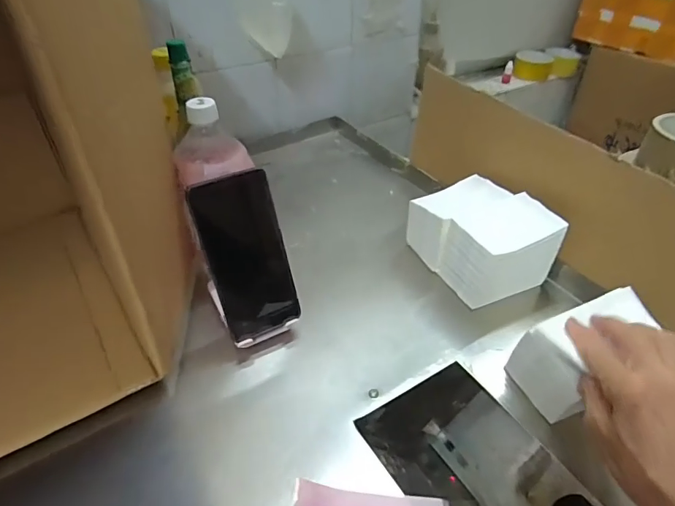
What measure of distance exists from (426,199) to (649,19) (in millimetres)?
849

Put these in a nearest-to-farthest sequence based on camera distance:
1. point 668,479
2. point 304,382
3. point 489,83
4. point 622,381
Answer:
1. point 668,479
2. point 622,381
3. point 304,382
4. point 489,83

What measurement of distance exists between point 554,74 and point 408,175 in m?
0.673

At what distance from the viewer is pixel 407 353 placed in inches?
18.25

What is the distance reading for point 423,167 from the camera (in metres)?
0.659

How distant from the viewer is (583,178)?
46.0cm

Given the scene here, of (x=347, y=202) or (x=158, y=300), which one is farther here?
(x=347, y=202)

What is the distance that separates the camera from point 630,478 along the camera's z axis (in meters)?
0.286

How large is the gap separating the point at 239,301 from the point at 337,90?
52.4 cm

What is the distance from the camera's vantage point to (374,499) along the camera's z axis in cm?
34.9

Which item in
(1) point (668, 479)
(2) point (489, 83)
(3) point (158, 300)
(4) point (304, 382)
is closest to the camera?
(1) point (668, 479)

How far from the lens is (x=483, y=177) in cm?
56.3

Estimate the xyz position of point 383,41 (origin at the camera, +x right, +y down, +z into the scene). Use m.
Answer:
(0.082, -0.383, 0.817)

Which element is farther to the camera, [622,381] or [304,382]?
[304,382]

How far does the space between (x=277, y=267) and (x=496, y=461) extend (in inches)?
13.12

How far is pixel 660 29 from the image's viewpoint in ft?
3.220

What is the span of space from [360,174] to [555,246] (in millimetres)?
337

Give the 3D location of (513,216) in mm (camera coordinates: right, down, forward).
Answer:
(189, -39, 483)

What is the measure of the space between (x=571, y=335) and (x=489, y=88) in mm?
916

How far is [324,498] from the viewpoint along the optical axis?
0.343 m

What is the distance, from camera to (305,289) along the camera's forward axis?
525mm

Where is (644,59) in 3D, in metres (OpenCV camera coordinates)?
(0.702, -0.441, 1.036)
